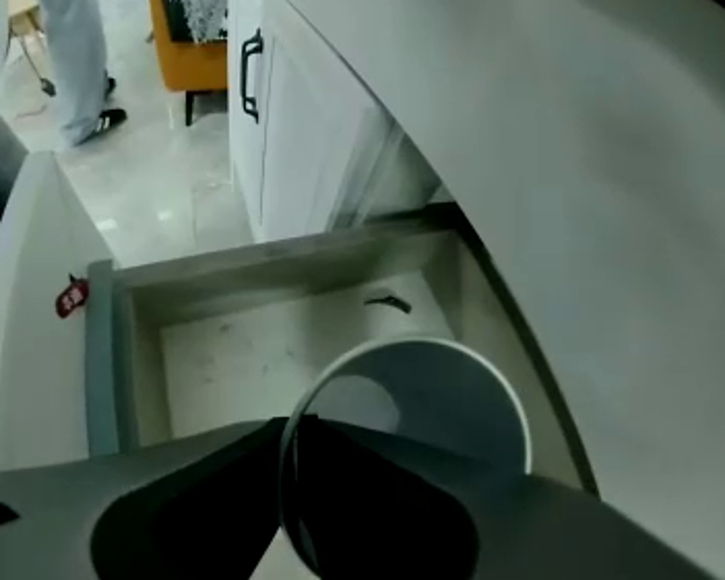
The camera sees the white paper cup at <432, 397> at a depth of 5.2 in.
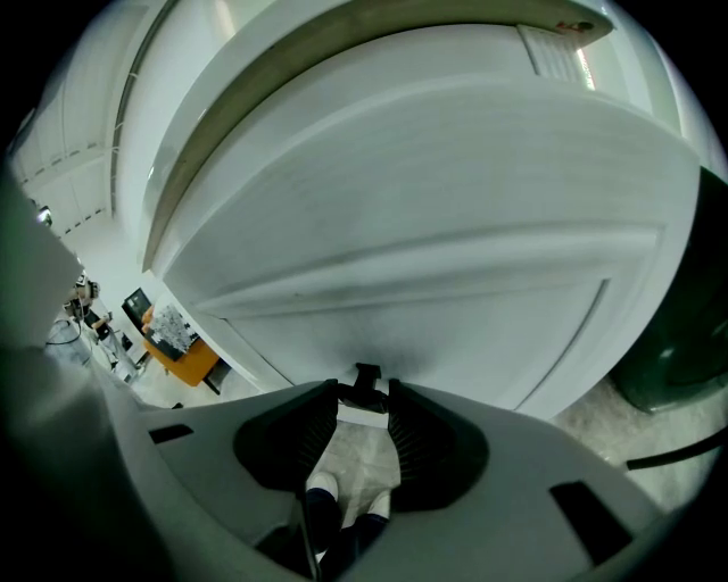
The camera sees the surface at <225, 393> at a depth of 28.2 in.
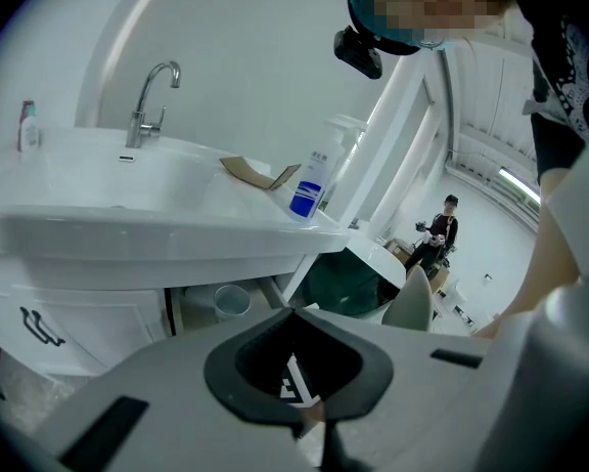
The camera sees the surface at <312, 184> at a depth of 12.2 in.
